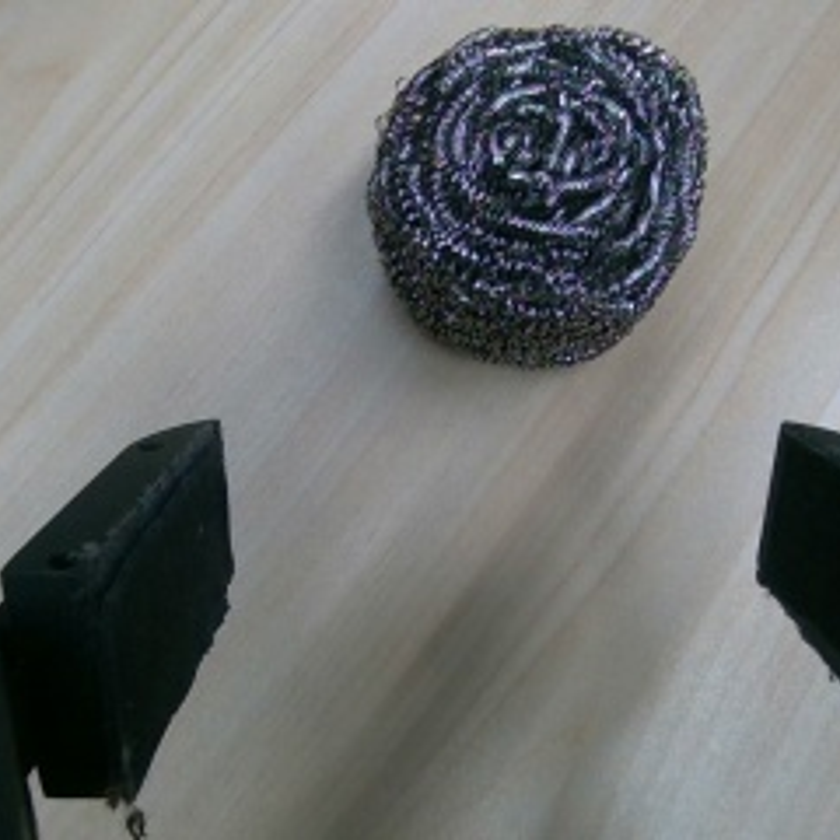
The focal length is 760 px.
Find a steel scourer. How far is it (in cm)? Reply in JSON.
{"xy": [540, 190], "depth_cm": 11.7}
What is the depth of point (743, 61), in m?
0.172
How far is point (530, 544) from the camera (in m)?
0.144
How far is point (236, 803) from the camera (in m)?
0.133
